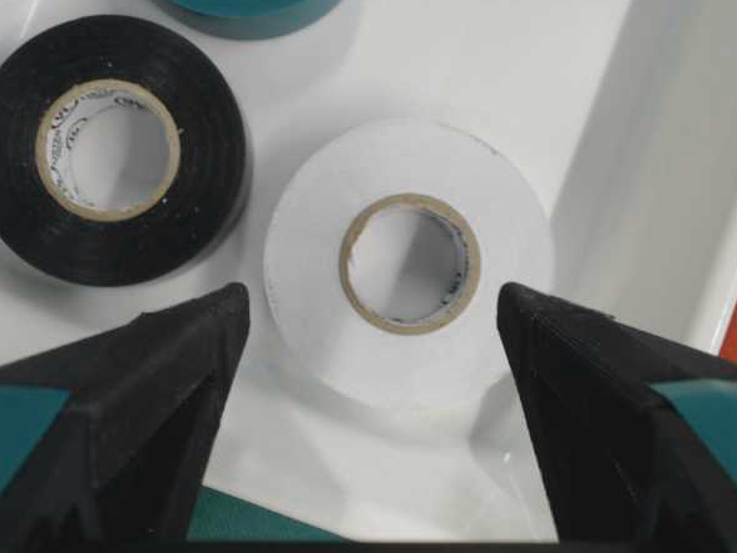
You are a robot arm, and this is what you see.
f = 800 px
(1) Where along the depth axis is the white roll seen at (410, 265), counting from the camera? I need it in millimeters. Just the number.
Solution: 218
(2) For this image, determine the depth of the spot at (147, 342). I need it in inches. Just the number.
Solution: 4.8
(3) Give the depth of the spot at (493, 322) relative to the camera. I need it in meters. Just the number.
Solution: 0.209
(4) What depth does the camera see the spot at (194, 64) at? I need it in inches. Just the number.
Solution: 8.1
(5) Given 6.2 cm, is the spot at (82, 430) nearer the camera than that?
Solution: no
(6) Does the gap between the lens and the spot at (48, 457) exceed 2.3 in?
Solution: yes
